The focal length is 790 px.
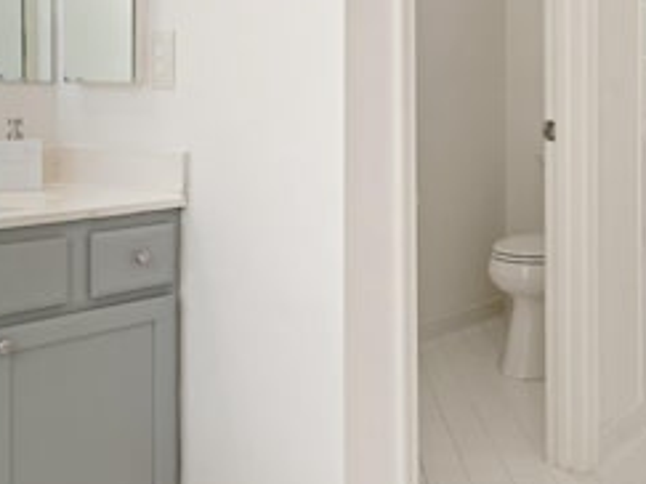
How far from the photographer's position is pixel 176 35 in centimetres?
175

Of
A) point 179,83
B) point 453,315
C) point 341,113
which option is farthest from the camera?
point 453,315

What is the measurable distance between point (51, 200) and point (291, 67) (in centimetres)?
63

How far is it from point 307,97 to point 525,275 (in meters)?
1.56

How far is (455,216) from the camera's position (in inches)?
137

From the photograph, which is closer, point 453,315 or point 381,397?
point 381,397

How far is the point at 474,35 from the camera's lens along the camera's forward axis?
345 cm

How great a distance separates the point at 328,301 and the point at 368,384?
0.18m

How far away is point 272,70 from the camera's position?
1530mm

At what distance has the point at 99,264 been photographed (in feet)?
5.53

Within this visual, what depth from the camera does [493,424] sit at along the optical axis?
2538mm

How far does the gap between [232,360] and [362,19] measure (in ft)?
2.50

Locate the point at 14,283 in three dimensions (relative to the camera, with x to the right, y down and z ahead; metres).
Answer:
(-0.57, 0.06, 1.58)

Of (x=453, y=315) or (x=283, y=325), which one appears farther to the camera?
(x=453, y=315)

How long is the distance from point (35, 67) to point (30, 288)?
0.79 metres

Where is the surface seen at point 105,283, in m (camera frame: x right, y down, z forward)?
(-0.44, 0.07, 1.70)

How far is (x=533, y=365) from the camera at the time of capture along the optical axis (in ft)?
9.57

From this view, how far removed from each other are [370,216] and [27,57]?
1156 mm

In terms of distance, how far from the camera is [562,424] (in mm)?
2193

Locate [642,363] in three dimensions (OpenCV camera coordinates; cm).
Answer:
(97, 36, 238)

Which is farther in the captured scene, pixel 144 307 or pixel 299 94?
pixel 144 307

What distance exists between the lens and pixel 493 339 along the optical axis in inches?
135

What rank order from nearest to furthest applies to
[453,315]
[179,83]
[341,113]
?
[341,113] < [179,83] < [453,315]
